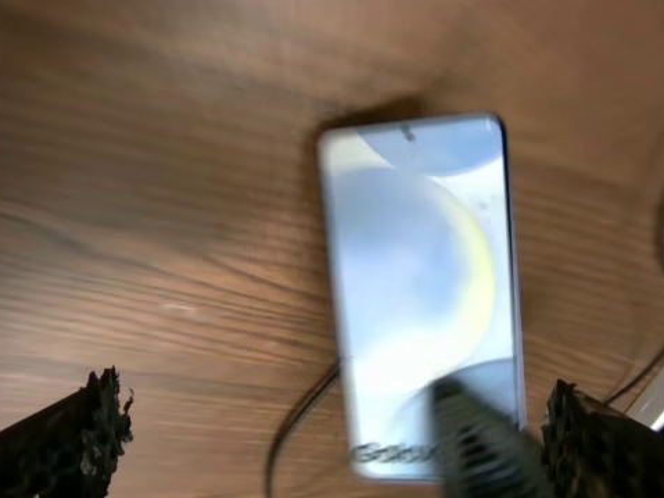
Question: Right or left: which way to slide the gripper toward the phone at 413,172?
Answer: In this image, the phone at 413,172 sits on the gripper's right.

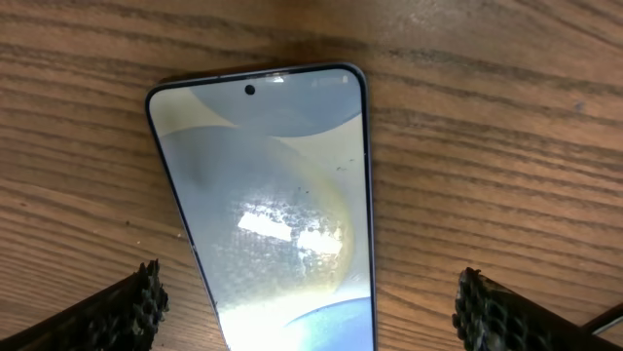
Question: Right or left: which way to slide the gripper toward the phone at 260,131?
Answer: In this image, the phone at 260,131 sits on the gripper's left.

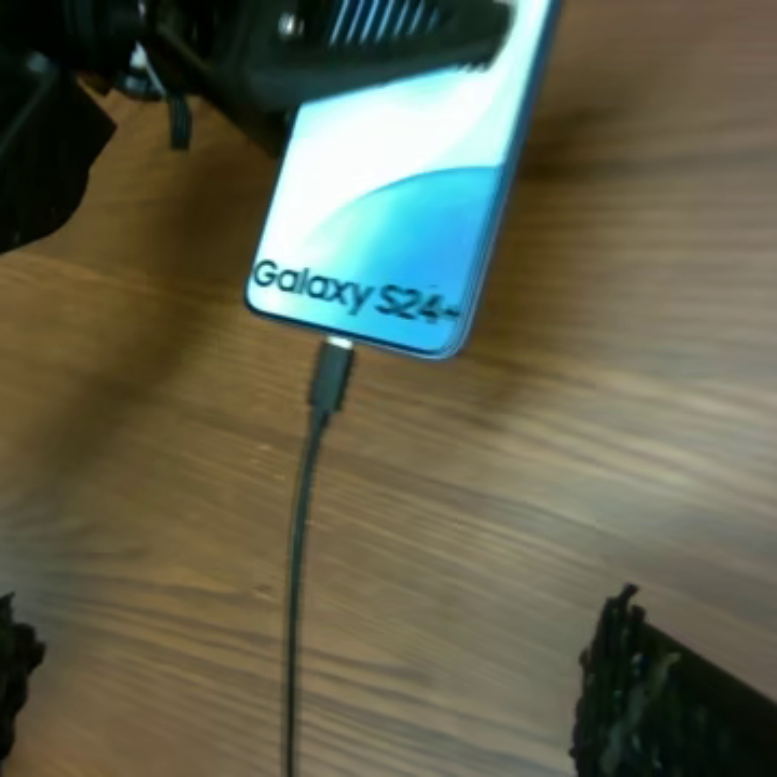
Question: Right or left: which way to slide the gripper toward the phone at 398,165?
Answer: In this image, the phone at 398,165 sits on the gripper's right.

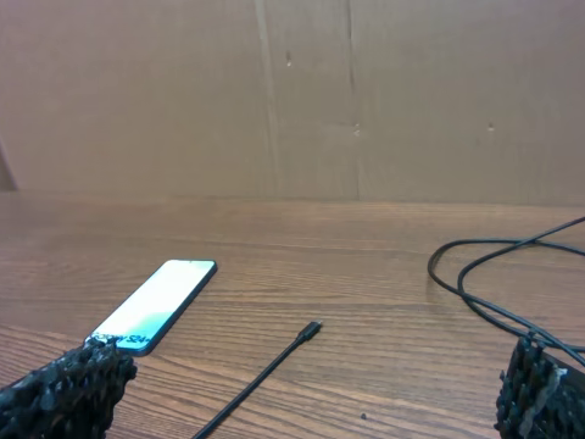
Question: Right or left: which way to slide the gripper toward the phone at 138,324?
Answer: In this image, the phone at 138,324 sits on the gripper's left.

